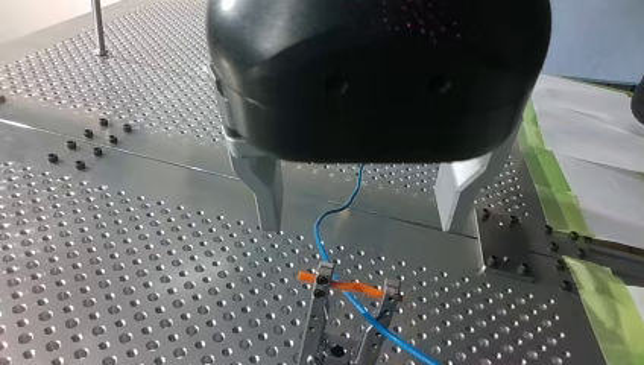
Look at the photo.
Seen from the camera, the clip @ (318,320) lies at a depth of 184 mm.
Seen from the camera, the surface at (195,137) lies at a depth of 559 mm.
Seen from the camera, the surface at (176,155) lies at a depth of 522 mm.
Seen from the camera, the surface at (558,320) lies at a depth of 408 mm.
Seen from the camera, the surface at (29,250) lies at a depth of 374 mm.
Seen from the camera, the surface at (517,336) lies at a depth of 385 mm.
